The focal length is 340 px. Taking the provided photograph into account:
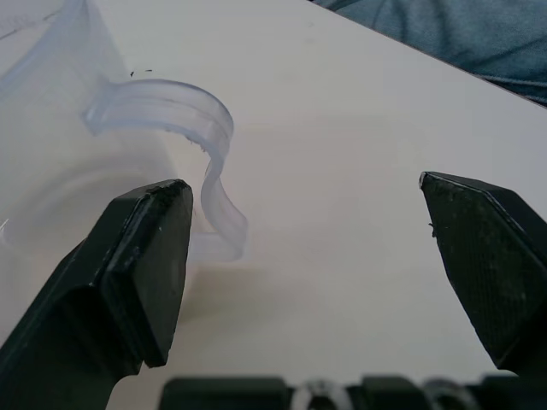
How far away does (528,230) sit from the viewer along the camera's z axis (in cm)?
6.1

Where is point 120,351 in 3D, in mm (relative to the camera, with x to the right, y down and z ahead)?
(-29, 28, 62)

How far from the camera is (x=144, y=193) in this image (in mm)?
74

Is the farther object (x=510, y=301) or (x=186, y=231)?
(x=186, y=231)

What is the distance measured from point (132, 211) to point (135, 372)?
32 mm

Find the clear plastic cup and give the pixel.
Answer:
[52, 170]

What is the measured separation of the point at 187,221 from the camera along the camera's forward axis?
0.303 ft

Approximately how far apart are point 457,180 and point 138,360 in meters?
0.084

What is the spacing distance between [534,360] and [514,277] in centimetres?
1.5

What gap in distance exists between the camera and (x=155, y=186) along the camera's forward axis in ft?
0.272

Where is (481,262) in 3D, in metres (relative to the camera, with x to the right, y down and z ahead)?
(0.044, 0.013, 0.070)

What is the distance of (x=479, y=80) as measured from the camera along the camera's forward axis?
203mm

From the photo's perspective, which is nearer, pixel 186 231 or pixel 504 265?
pixel 504 265

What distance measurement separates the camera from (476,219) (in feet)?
0.235

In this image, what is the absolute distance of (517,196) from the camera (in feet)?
0.230

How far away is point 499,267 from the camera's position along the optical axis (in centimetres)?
6.5

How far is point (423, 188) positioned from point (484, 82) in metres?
0.154
